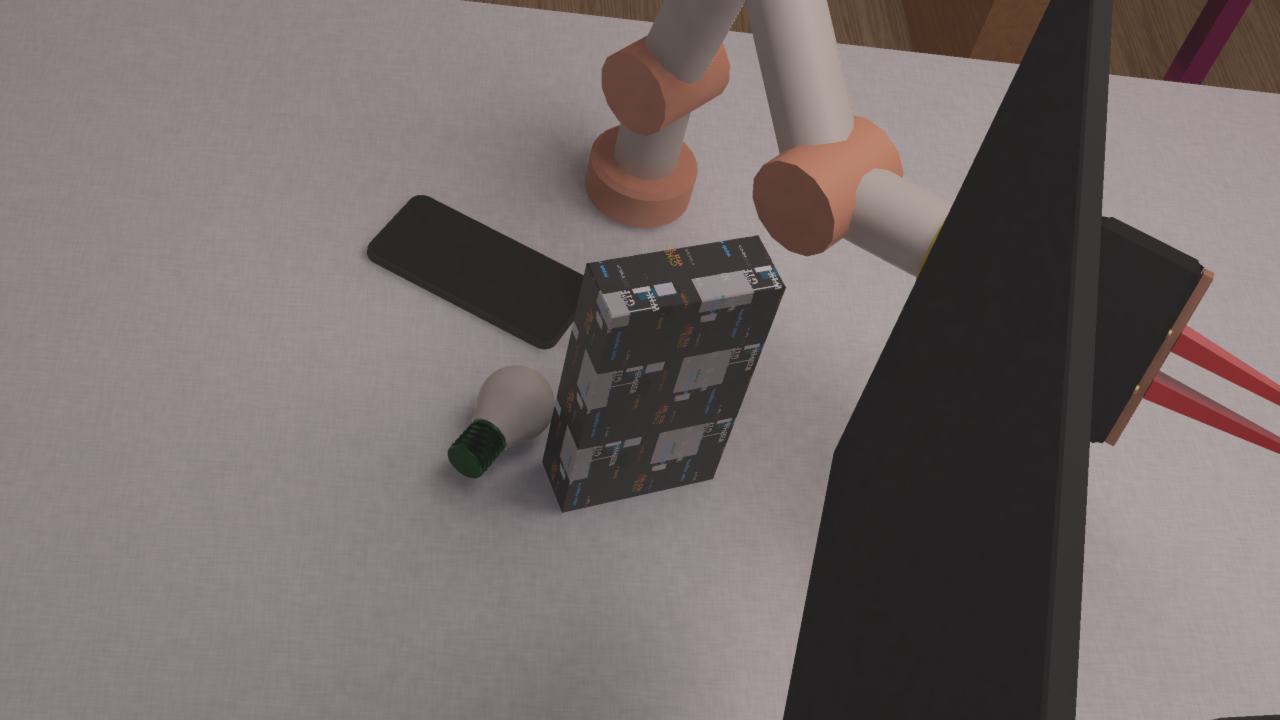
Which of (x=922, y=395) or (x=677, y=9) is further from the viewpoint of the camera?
(x=677, y=9)

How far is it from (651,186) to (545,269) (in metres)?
0.097

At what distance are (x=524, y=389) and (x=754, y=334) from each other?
15.6cm

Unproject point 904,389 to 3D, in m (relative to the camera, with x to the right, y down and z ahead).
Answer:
(0.113, 0.013, 0.652)

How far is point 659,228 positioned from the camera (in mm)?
1084

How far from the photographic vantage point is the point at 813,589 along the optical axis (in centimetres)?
74.3

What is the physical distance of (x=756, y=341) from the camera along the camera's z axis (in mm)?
846

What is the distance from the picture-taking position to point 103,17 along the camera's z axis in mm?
1117

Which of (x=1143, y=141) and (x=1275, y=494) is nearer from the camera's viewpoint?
(x=1275, y=494)

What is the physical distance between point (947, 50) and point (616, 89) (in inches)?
49.28

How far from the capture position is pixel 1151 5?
2488 millimetres

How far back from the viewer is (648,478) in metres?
0.925

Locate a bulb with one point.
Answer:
(503, 418)

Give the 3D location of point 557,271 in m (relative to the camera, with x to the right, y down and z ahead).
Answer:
(-0.056, -0.060, 1.030)

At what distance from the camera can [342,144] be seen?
3.543 ft

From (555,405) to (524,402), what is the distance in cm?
2.8

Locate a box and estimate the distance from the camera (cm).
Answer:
[658, 369], 83.3 cm

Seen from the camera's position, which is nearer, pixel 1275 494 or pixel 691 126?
pixel 1275 494

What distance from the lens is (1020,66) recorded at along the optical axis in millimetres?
607
